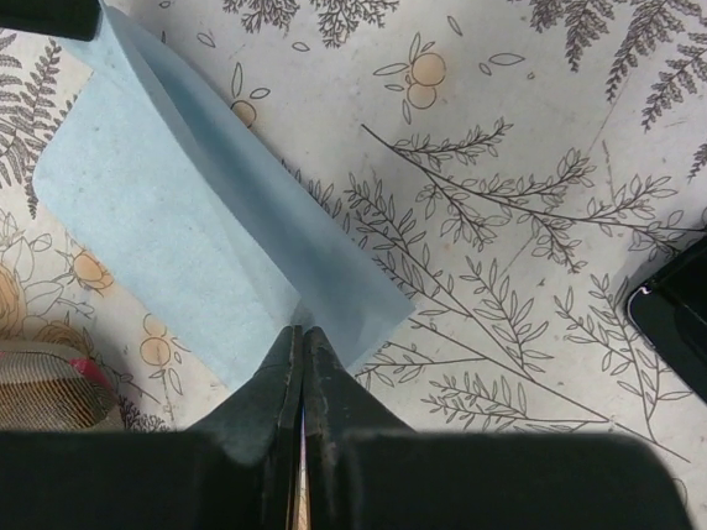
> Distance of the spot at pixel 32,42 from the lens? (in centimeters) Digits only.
18.6
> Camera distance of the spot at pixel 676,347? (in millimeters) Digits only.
154
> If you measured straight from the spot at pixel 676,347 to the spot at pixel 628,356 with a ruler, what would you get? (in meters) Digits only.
0.013
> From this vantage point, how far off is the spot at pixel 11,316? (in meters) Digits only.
0.203
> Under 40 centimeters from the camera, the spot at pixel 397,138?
yep
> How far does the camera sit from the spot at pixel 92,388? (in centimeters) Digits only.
17.5
